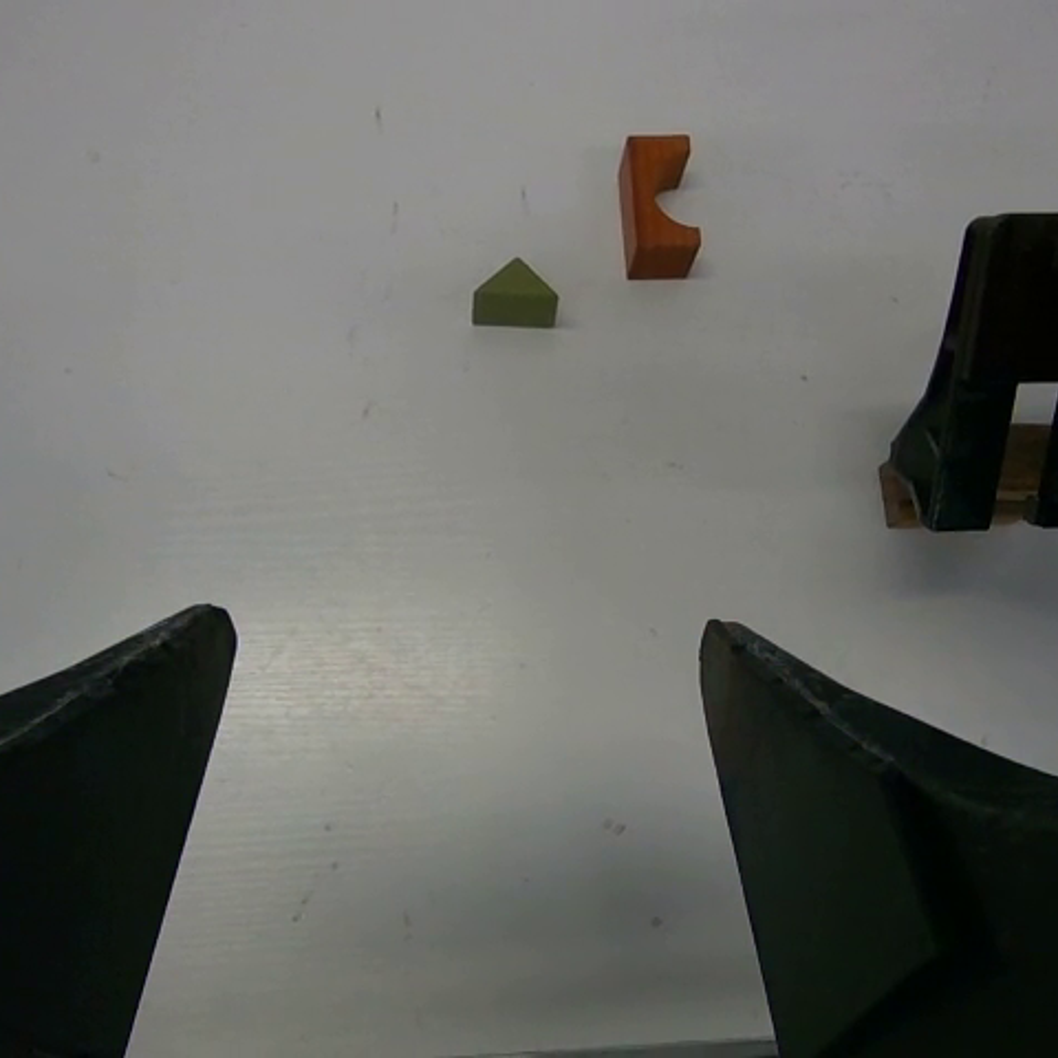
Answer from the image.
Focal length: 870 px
The breadth of the olive-green triangle at 512,298 is about 35 millimeters.
The camera is separated from the brown block at 660,247 by 393 millimeters.
The estimated depth of the olive-green triangle at 512,298 from the camera is 387 millimeters.
